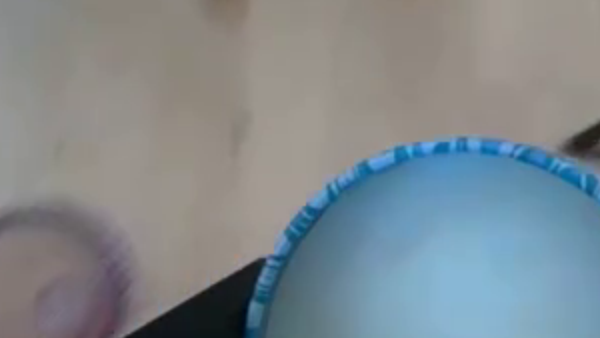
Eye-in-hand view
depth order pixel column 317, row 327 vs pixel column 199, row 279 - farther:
pixel column 199, row 279
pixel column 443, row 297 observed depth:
3.4 inches
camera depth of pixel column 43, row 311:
10.1 inches
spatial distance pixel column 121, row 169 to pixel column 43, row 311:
4.4 inches
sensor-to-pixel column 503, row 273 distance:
3.2 inches
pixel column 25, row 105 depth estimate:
14.1 inches
